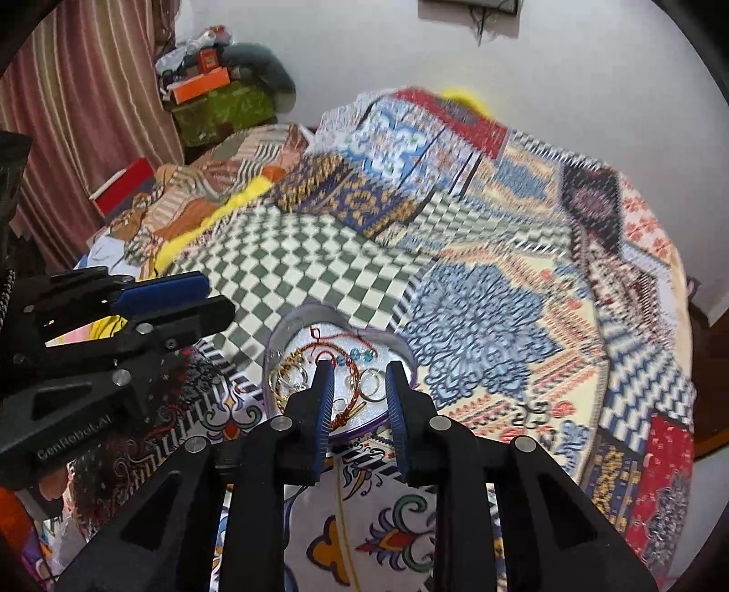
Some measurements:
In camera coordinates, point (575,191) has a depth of 41 centimeters.
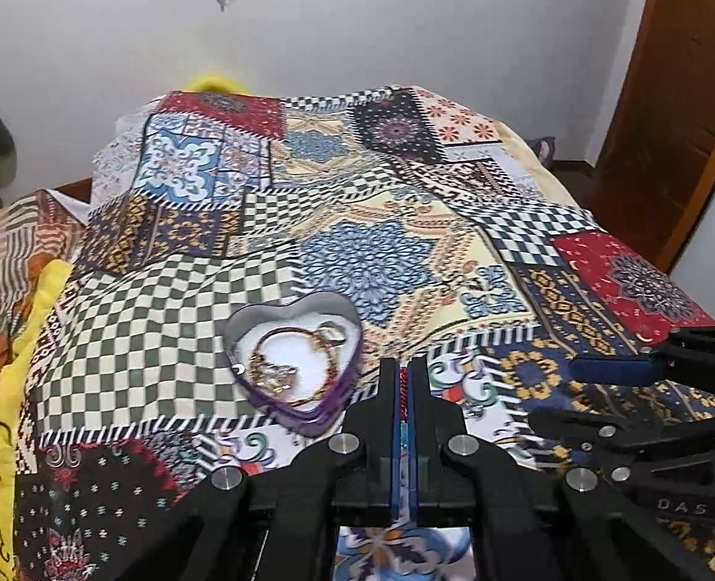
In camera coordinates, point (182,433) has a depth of 22 centimeters.
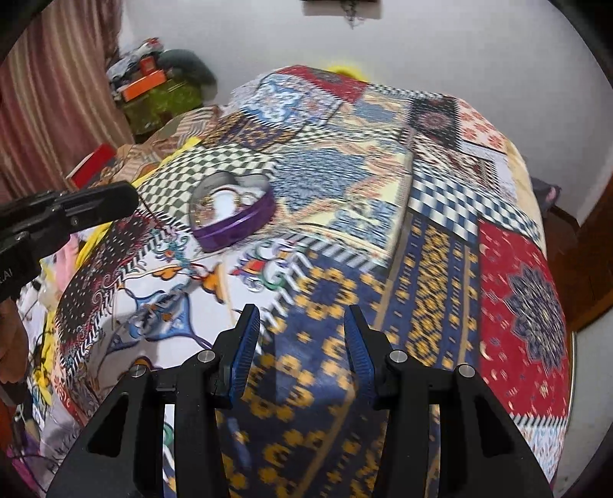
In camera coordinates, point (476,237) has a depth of 20 centimeters.
